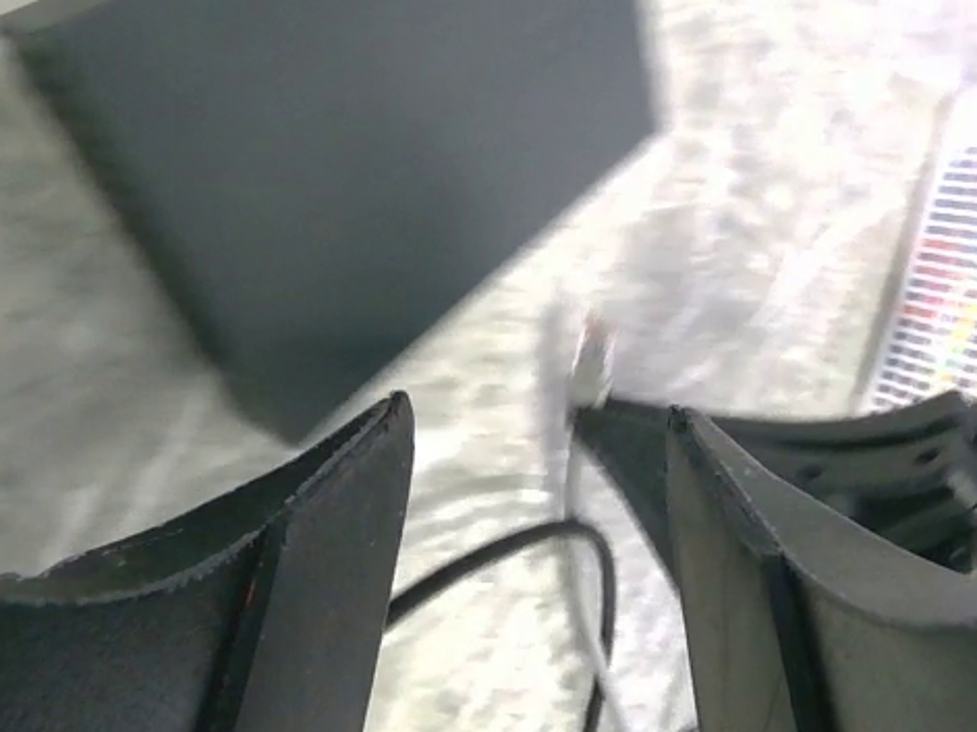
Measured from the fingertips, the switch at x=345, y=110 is 0.078 metres away.
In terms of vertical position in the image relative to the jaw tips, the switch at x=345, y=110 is further up.
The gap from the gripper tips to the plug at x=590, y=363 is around 0.121 metres.
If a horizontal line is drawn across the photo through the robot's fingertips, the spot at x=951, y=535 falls below it.
